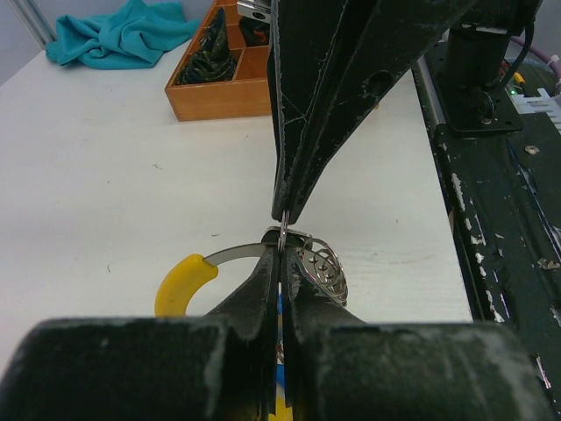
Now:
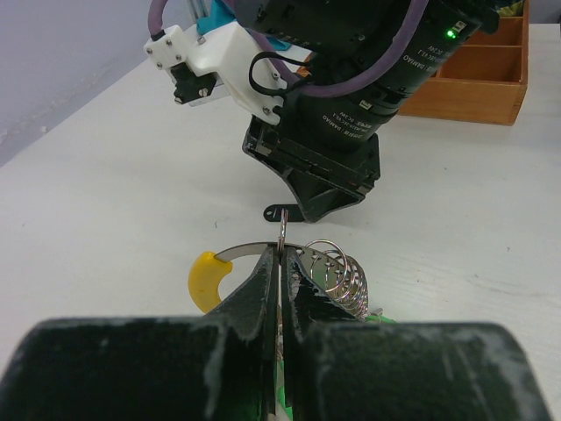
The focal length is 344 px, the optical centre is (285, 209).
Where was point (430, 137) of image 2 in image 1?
hidden
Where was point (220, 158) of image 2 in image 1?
[100, 194]
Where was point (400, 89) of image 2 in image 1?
moved
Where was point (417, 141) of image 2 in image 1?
hidden
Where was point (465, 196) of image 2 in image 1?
[352, 181]
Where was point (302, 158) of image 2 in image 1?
moved
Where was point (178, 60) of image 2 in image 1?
moved
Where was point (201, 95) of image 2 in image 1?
moved
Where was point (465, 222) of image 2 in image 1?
[356, 205]
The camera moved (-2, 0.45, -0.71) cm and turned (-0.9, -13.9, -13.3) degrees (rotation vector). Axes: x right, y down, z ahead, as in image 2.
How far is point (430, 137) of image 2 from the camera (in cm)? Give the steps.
Match in image 1: hidden, so can't triangulate
Depth: about 38.7 cm
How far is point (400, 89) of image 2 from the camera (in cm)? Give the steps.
Match in image 1: it moved, so can't triangulate
Depth: about 19.3 cm
